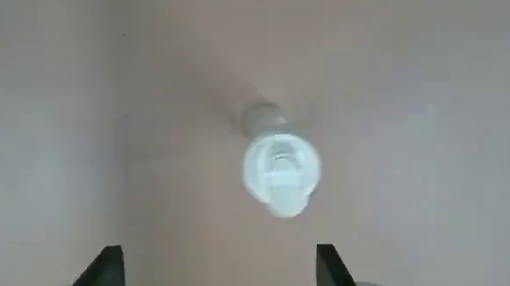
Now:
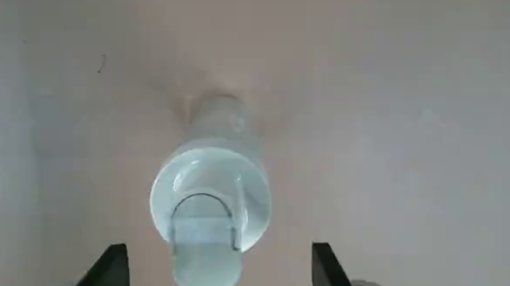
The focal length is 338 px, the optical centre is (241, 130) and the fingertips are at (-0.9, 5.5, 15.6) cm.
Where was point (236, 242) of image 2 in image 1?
[304, 187]
